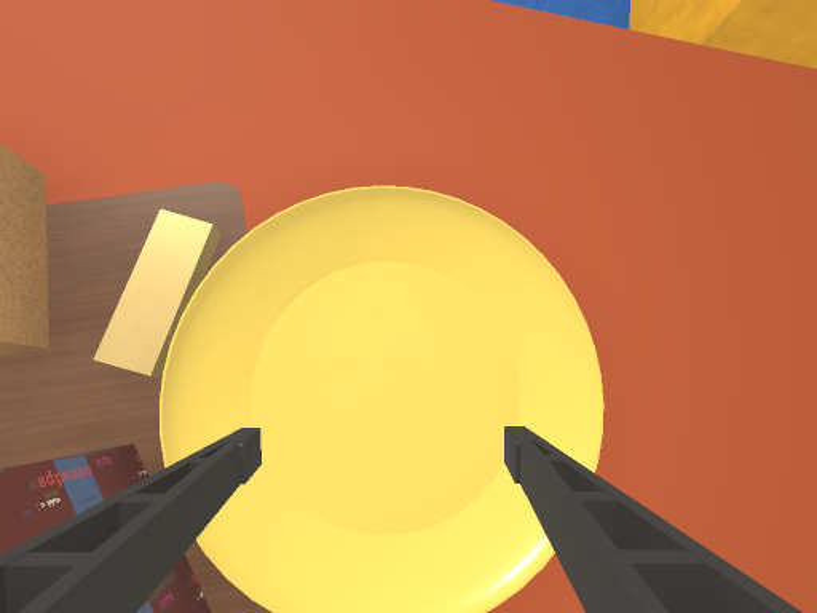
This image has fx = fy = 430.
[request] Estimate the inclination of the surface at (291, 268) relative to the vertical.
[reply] 68 degrees
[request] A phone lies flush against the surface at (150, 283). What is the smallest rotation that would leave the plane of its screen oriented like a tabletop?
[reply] 0 degrees
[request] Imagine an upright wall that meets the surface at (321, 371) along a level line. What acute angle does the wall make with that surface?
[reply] 90 degrees
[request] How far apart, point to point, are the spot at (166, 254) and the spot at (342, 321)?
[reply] 3.5 inches
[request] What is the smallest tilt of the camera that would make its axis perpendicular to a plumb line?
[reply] 77 degrees
